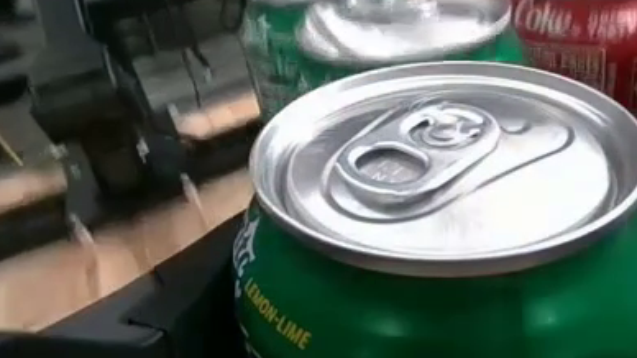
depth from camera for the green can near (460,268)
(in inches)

Estimated at 2.2 inches.

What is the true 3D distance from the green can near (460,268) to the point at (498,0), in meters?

That's roughly 0.095 meters.

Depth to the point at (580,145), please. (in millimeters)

Around 71 millimeters.

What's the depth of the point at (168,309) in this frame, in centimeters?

Looks like 6.9 centimeters.

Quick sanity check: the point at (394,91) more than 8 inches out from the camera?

no

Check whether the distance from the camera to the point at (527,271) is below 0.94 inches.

no

